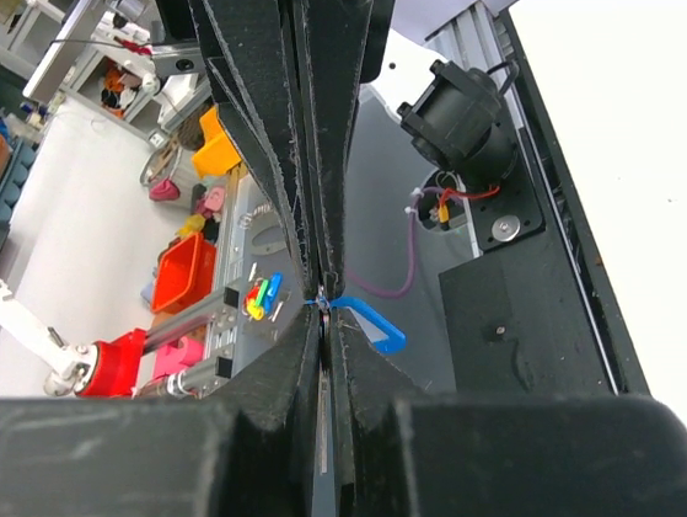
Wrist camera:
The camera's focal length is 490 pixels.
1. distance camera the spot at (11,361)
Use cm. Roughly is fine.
Somewhere near 190 centimeters.
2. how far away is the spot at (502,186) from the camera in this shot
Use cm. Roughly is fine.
The camera is 52 centimeters from the spot at (502,186).
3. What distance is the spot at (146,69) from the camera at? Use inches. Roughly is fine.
Looks like 51 inches.
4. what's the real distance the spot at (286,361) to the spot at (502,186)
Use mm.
Looks like 466 millimeters.
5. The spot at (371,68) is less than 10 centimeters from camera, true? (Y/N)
N.
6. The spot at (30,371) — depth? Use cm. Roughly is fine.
I'd estimate 194 centimeters.
